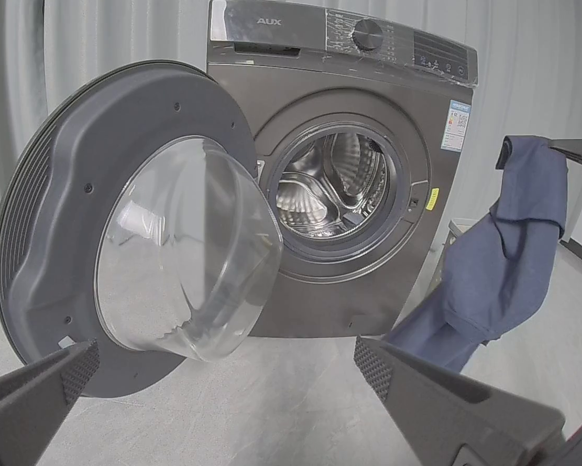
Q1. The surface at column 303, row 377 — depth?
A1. about 71.0 cm

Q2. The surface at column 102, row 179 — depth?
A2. about 18.1 cm

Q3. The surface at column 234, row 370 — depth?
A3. about 68.0 cm

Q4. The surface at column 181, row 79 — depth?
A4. about 23.3 cm

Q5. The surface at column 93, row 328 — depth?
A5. about 21.2 cm

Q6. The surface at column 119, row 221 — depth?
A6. about 21.0 cm

